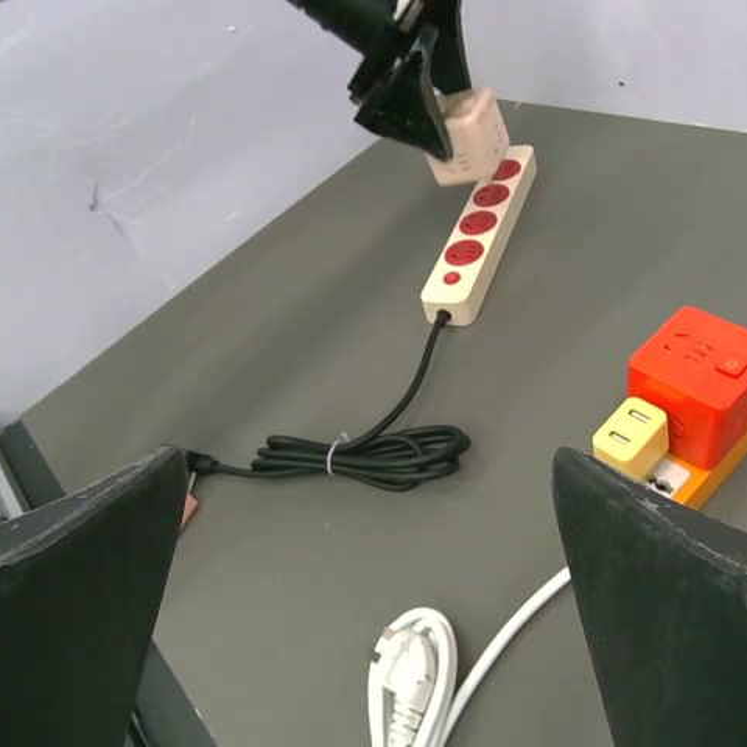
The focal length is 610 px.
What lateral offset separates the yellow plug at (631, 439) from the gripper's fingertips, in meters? From here, 0.141 meters right.
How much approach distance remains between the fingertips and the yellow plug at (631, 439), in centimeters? It's 11.0 centimeters.
